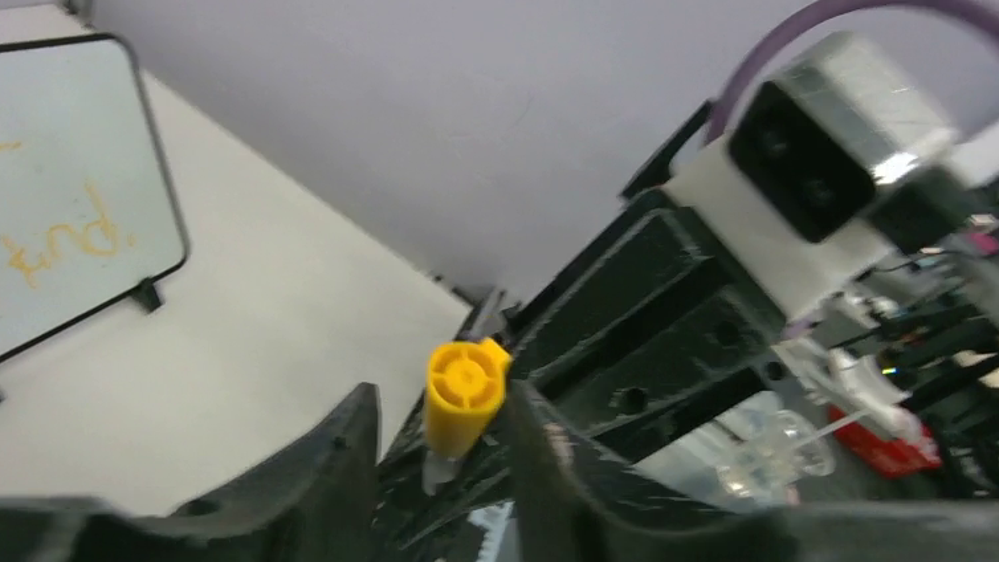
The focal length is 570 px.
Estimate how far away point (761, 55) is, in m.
0.186
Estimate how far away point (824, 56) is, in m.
0.140
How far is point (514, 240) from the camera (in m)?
0.811
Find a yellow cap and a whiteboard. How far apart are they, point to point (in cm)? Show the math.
Yellow cap: at (464, 395), depth ≈ 9.1 cm
Whiteboard: at (65, 119), depth ≈ 43.9 cm
Gap in the image plane ≈ 34.4 cm
Depth gap = 43.9 - 9.1 = 34.8 cm
Distance = √(gap in the image plane² + depth gap²) = √(34.4² + 34.8²) = 48.9 cm
